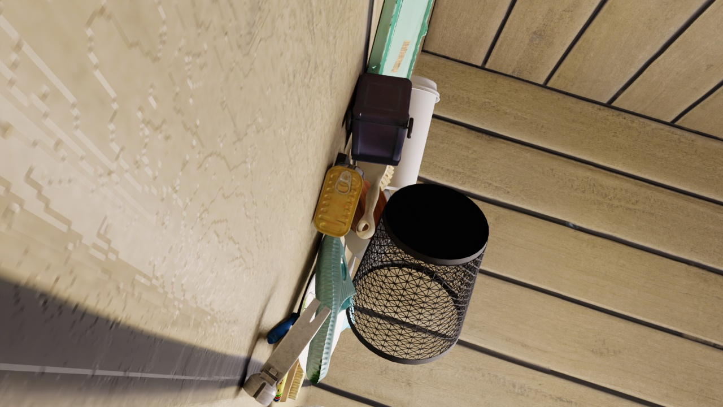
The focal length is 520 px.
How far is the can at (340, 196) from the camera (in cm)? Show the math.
Edges: (347, 164), (326, 235)
Real size parallel to the image plane ≈ 10.6 cm
Size in the image = √((347 - 326)² + (235 - 164)²) = 74 px
Distance = focal length × real size / size in the image = 520 × 10.6 / 74 = 74.5 cm
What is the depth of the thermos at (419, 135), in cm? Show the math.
Edges: (422, 76), (396, 190)
Real size parallel to the image plane ≈ 23.9 cm
Size in the image = √((422 - 396)² + (190 - 76)²) = 117 px
Distance = focal length × real size / size in the image = 520 × 23.9 / 117 = 106.2 cm
